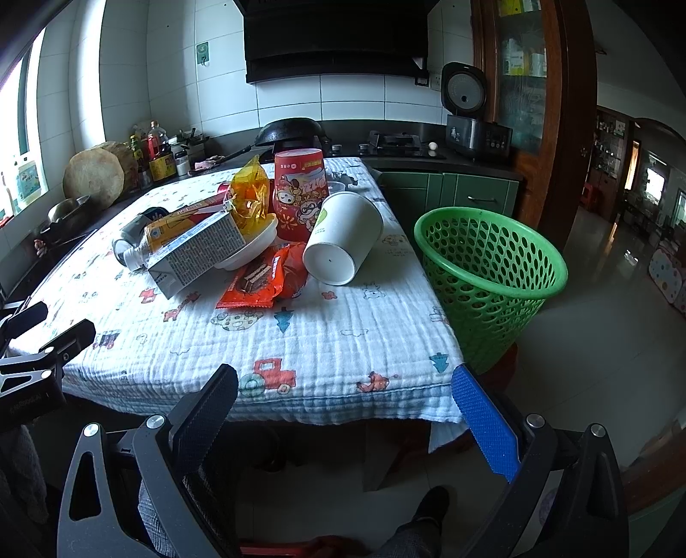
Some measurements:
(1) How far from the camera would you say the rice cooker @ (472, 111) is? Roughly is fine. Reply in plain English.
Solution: In camera coordinates, the rice cooker @ (472, 111) has a depth of 100 cm.
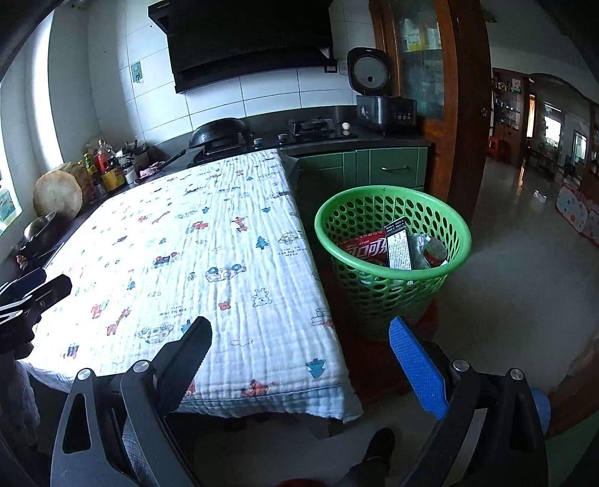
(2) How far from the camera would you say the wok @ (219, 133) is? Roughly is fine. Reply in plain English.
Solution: In camera coordinates, the wok @ (219, 133) has a depth of 92 cm.
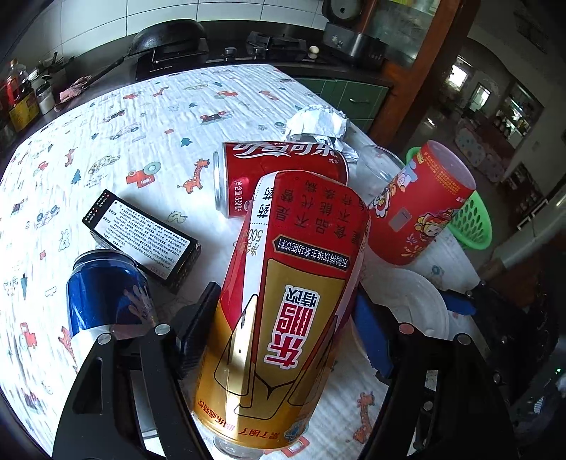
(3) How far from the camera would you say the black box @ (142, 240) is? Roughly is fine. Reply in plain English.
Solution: In camera coordinates, the black box @ (142, 240) has a depth of 15 cm.
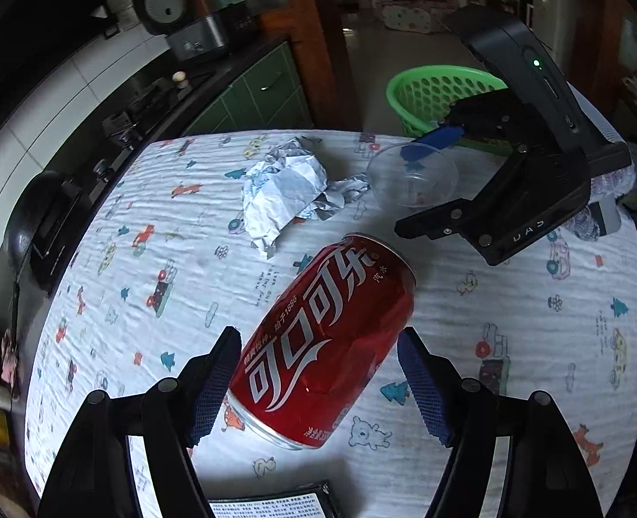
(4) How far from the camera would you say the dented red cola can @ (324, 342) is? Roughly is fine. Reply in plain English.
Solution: In camera coordinates, the dented red cola can @ (324, 342) has a depth of 11 cm.
